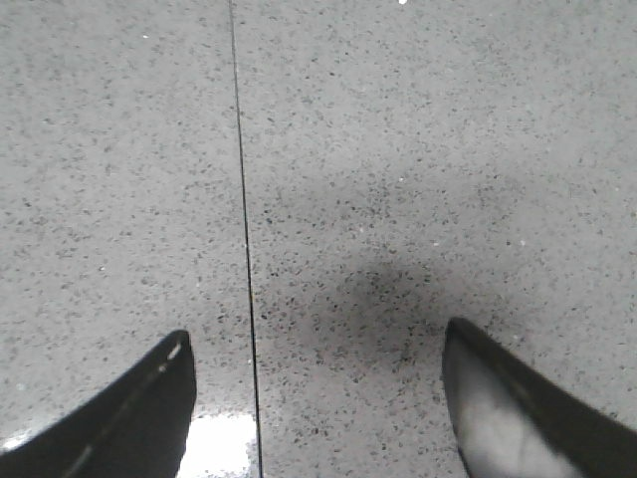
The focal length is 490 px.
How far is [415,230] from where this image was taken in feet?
0.958

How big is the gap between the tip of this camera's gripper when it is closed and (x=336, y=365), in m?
0.162

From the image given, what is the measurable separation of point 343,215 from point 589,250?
15.0 centimetres

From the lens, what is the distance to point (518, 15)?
329 mm

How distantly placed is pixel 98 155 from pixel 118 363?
0.388 feet

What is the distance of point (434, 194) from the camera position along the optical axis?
298mm

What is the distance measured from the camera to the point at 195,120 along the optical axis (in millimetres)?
295

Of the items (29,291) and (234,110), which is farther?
(234,110)

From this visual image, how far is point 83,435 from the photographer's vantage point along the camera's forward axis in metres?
0.072

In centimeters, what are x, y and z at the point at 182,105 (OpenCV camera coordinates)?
(-8.0, -7.4, 29.7)

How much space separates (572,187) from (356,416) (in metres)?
0.191

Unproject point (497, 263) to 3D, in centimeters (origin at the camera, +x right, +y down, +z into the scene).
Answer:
(10.8, 2.1, 29.1)

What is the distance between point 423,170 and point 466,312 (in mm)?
88

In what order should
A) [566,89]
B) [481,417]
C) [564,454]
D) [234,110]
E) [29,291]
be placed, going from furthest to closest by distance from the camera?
[566,89]
[234,110]
[29,291]
[481,417]
[564,454]

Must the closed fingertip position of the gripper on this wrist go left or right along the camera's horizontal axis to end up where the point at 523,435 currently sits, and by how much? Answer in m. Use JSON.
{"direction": "right", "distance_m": 0.029}

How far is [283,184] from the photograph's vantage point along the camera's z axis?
0.956ft

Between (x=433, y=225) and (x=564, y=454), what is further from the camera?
(x=433, y=225)

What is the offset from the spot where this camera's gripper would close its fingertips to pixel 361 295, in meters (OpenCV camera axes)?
(0.024, 0.007, 0.165)

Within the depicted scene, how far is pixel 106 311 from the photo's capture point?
268mm

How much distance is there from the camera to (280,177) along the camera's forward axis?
11.50 inches

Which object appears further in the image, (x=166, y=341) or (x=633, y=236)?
(x=633, y=236)

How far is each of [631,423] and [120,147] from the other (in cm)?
33.2

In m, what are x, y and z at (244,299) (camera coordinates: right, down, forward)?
(-0.040, 0.040, 0.275)

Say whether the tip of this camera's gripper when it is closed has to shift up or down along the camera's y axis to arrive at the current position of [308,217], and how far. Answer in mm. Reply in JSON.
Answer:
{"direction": "up", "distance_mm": 38}

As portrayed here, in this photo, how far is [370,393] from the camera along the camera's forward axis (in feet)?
0.887

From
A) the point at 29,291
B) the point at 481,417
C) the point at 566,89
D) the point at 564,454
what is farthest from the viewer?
the point at 566,89

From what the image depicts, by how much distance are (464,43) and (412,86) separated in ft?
0.156
